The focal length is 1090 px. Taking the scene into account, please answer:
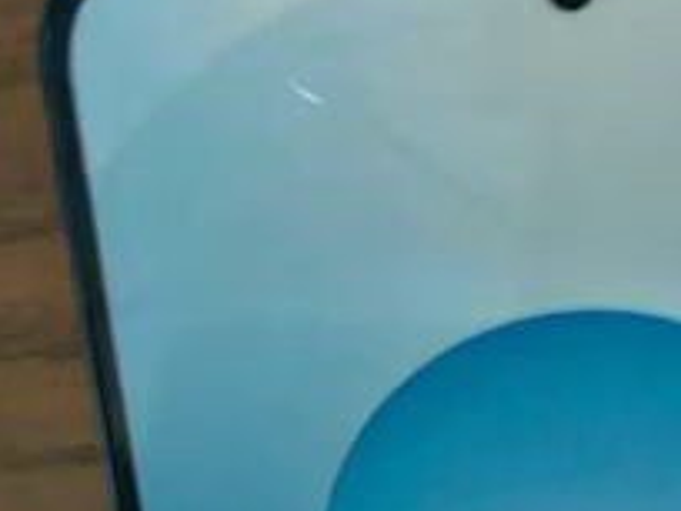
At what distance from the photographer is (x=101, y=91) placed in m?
0.089

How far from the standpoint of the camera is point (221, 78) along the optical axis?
0.282ft

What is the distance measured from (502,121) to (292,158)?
1.6cm

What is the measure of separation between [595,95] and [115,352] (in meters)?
0.042

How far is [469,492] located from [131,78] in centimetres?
4.0

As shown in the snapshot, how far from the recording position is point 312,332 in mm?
85

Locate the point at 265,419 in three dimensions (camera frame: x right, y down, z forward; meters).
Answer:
(-0.005, 0.013, 0.087)

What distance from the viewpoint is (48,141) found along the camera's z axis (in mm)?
94

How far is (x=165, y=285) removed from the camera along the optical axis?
0.088 m

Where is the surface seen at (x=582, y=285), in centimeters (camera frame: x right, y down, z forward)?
(1.8, 0.2, 7.9)

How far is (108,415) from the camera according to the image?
0.093 meters

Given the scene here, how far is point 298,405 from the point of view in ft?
0.283

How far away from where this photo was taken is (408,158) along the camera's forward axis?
0.081m

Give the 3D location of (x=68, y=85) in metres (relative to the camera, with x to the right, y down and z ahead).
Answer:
(-0.020, -0.013, 0.092)

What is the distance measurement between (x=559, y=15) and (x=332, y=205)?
0.022m

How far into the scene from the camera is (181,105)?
0.086 m

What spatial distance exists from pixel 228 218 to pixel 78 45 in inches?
0.67
